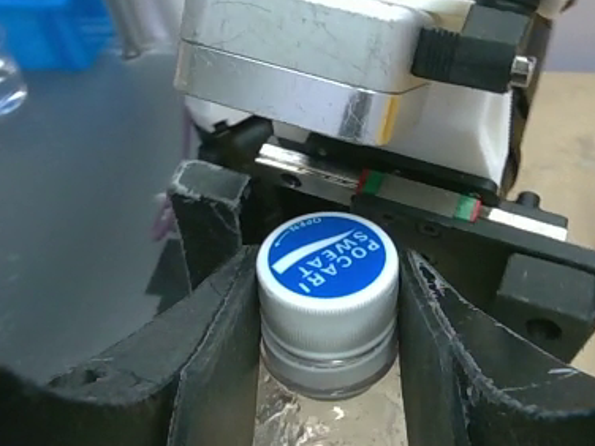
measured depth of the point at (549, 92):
712 mm.
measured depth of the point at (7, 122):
796 mm.
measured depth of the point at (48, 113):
798 mm.
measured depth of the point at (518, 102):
198 mm.
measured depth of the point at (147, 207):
671 mm.
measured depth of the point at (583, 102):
694 mm.
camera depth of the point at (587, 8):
691 mm.
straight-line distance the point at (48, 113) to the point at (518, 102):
721 mm.
